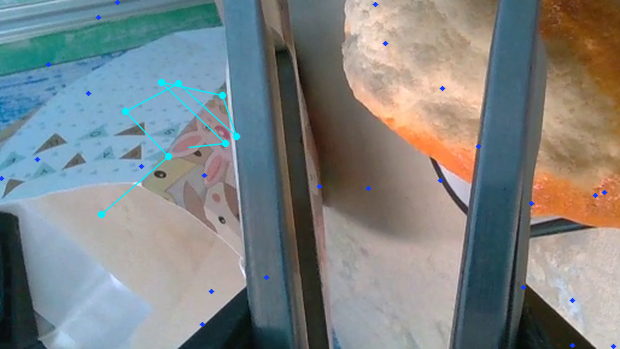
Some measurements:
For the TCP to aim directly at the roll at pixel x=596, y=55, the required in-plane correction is 5 centimeters to the right and 4 centimeters up.
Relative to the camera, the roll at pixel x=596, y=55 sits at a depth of 10 centimeters.
